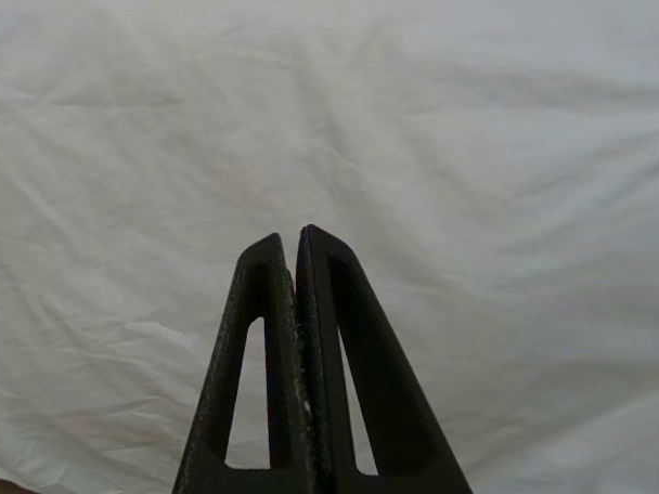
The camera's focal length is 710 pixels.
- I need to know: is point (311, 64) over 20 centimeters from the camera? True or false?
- true
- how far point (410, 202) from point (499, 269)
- 7.4 centimeters
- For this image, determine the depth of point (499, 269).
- The depth is 48.6 centimeters.
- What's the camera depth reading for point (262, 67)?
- 48.5 centimeters or so.
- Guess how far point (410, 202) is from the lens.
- It's about 48.5 centimeters away.
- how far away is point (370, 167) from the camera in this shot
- Roughly 48.4 centimeters from the viewpoint.
